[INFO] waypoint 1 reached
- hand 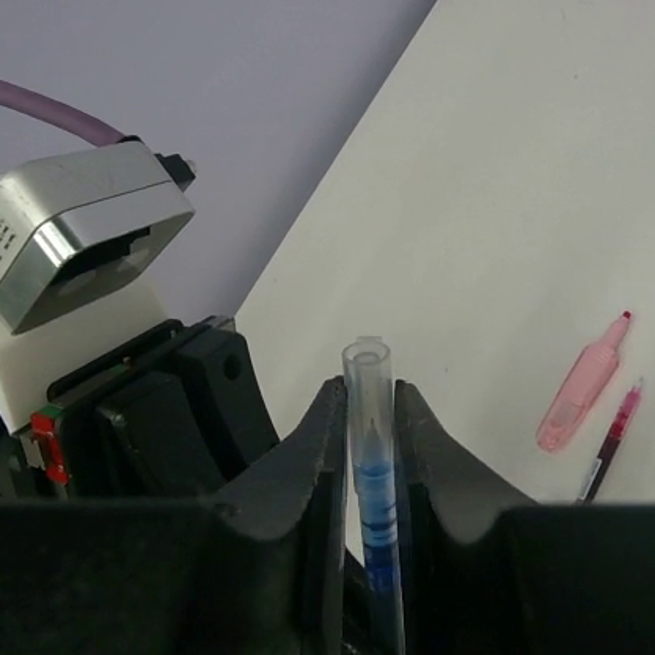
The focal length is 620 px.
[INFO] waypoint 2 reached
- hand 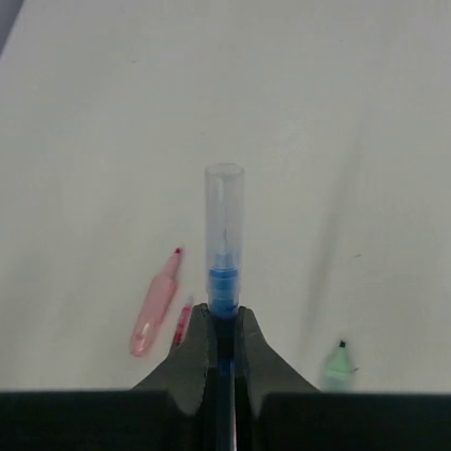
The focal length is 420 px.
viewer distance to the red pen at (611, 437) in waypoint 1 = 41.7 centimetres
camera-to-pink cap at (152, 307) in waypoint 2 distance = 42.8 centimetres
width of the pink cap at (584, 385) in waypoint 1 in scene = 2.6 centimetres
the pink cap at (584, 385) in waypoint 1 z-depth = 43.9 centimetres
